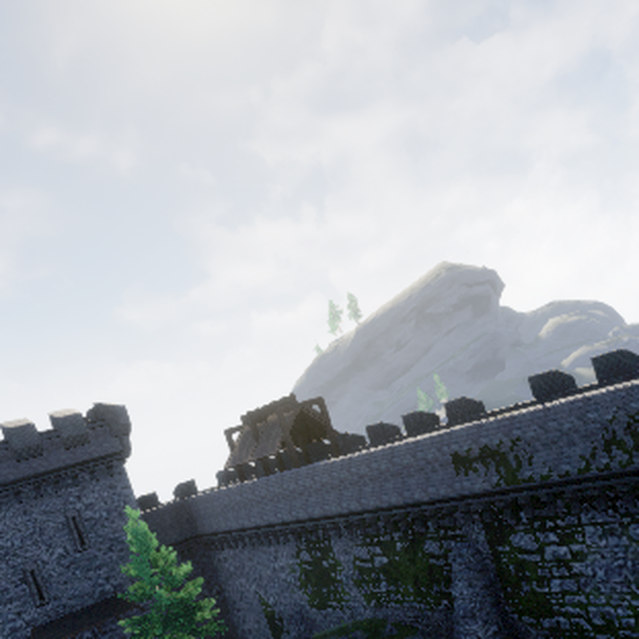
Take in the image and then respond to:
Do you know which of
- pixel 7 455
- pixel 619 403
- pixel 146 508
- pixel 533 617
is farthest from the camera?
pixel 146 508

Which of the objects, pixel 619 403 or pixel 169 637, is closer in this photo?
pixel 619 403

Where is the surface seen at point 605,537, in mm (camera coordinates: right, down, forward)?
(9486, 7218, 19940)

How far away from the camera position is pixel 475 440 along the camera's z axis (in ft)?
76.3

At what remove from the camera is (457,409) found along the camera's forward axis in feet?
96.5

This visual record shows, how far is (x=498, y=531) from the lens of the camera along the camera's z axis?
2348 cm

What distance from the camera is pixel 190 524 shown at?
43.1 metres

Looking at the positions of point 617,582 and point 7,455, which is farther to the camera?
point 7,455

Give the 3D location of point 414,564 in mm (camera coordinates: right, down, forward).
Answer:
(4190, 10935, 27447)

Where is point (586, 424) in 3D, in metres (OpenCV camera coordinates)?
(8.42, 3.33, 19.63)

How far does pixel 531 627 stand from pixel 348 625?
8.19m

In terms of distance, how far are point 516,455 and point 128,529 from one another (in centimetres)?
1943

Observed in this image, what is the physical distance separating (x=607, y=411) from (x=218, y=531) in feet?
92.4

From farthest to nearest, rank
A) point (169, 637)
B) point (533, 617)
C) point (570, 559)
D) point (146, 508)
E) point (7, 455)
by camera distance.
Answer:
1. point (146, 508)
2. point (7, 455)
3. point (169, 637)
4. point (533, 617)
5. point (570, 559)

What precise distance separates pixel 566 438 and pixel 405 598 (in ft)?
41.6

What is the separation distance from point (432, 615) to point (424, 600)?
726 millimetres

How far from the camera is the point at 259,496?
3584 centimetres

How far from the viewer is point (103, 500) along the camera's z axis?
127 ft

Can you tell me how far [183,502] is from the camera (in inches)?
1704

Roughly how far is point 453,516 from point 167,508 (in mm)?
23949

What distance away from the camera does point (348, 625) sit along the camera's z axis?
2681 cm

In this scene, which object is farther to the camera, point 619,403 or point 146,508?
point 146,508

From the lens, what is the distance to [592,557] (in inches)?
801
